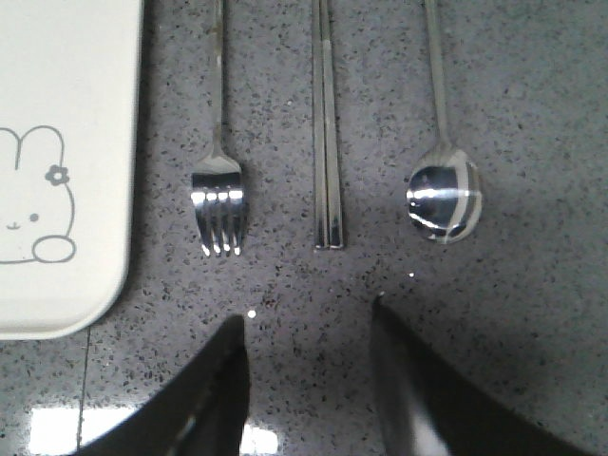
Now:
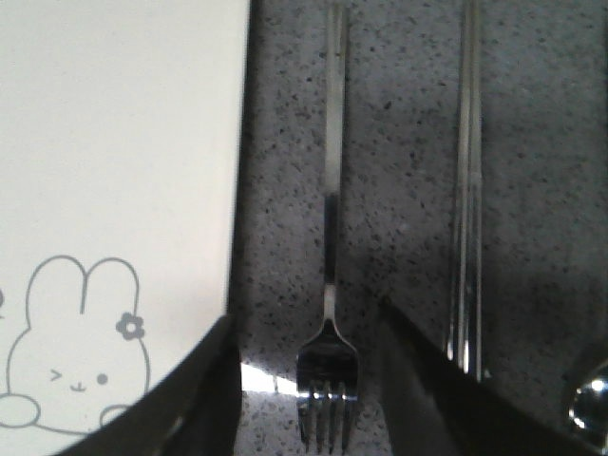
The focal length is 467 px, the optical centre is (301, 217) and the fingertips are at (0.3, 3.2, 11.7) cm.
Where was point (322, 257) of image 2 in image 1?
[214, 114]
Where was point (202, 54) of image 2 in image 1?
out of view
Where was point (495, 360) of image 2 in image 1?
[352, 173]
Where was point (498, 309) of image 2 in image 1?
[352, 137]
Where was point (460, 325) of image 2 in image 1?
[322, 147]
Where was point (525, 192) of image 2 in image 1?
[366, 54]
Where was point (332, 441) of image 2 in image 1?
[229, 244]
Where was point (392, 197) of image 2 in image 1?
[267, 66]
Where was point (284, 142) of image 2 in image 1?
[180, 33]
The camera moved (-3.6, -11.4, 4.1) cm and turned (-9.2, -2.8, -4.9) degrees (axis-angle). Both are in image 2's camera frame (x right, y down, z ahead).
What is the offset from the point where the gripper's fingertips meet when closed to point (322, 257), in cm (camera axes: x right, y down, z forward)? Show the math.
In image 1: (214, 114)
Lens distortion: small
Corrected for the turn = (214, 114) rotated by (9.2, 2.8, 4.9) degrees = (246, 26)
Shift in y = 26 − 257 = -231 px
Pixels from centre = 26 − 217 = -191 px
Depth = (focal length × move down − pixels from centre × move ahead) ÷ shift = (467 × (-11.4) − (-191) × 4.1) ÷ (-231) = (-5323.8 − (-783.1)) ÷ (-231) = -4540.7 ÷ (-231) = 19.7 cm
Right of the camera = (x − centre x) × depth ÷ focal length = (322 − 301) × 19.7 ÷ 467 = 0.9 cm
Down from the camera = (y − centre y) × depth ÷ focal length = (257 − 217) × 19.7 ÷ 467 = 1.7 cm
Offset = (right, down, depth) − fingertips = (0.9, 1.7, 19.7) − (0.3, 3.2, 11.7) = (0.6, -1.5, 8.0) cm
Would the fingertips close on that exact spot? no
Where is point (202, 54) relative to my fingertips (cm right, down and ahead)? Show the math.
In image 1: out of view, so can't triangulate
Depth by eye ≈ 20.4 cm
Right of the camera = (x − centre x) × depth ÷ focal length = (202 − 301) × 20.4 ÷ 467 = -4.3 cm
Down from the camera = (y − centre y) × depth ÷ focal length = (54 − 217) × 20.4 ÷ 467 = -7.1 cm
Offset = (right, down, depth) − fingertips = (-4.3, -7.1, 20.4) − (0.3, 3.2, 11.7) = (-4.6, -10.3, 8.7) cm
Would the fingertips close on that exact spot? no
